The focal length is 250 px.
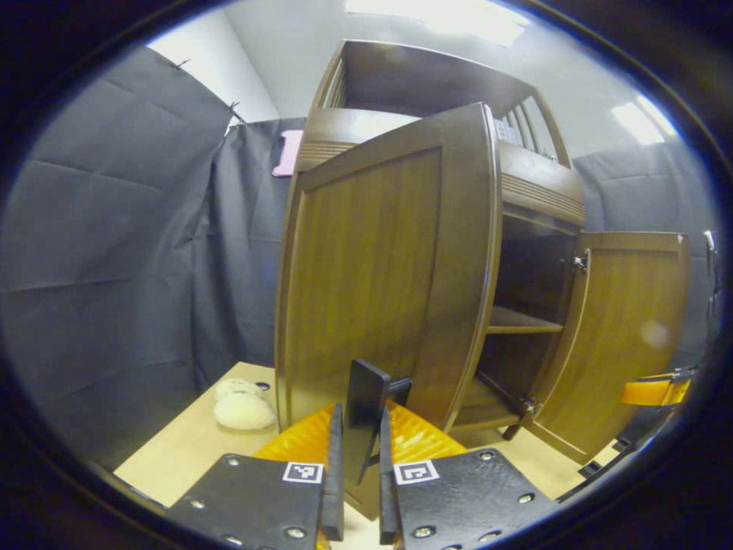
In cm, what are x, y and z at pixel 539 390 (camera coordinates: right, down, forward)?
(42.1, 30.8, 41.2)

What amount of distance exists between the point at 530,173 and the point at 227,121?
4.888ft

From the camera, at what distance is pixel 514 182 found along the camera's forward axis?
1.184 feet

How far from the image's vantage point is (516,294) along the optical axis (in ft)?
1.99

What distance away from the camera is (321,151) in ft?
1.12

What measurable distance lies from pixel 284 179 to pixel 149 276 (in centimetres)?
77.0

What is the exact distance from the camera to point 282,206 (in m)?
1.02

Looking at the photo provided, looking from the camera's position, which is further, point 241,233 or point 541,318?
point 241,233

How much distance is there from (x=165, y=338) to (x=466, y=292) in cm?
107.3

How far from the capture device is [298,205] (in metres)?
0.34

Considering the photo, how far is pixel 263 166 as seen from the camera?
3.293 feet

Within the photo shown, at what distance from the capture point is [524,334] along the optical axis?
0.54 metres

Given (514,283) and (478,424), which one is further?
(514,283)

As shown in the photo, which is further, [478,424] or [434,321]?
[478,424]

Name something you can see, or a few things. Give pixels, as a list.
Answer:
- tabletop (191, 458)
- dark handle (366, 409)

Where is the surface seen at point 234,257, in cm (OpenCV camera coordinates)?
(-58.1, -9.3, 96.9)

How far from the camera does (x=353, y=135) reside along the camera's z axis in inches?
13.61

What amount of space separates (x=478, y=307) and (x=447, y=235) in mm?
61
